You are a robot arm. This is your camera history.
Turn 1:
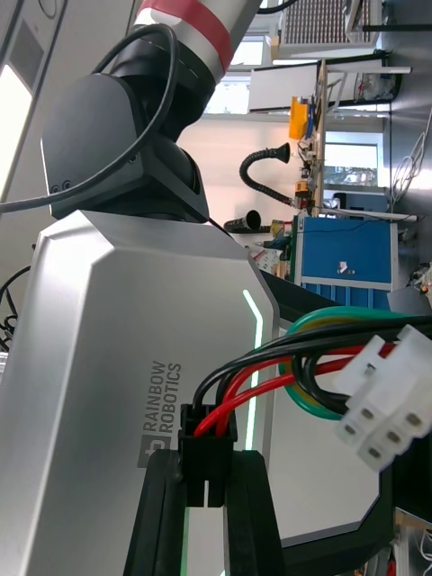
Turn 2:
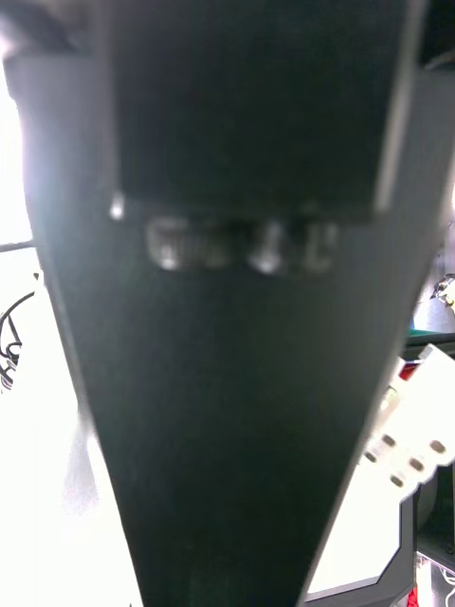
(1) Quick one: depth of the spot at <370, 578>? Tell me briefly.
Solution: I'd say 0.8 ft.
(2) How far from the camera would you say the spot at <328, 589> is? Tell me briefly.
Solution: Estimated at 0.7 ft.
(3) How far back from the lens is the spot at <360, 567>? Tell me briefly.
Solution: I'd estimate 0.7 ft.
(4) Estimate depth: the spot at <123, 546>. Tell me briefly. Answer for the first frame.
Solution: 0.6 ft.
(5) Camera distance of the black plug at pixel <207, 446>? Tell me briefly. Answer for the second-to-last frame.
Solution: Estimated at 0.3 ft.
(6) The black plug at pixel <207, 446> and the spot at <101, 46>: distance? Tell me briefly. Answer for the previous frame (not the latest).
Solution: Estimated: 13.0 ft.
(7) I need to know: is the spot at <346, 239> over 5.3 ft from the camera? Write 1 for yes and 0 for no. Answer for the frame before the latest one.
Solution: 1
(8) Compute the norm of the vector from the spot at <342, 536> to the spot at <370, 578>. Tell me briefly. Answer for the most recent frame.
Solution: Looks like 0.1 ft.
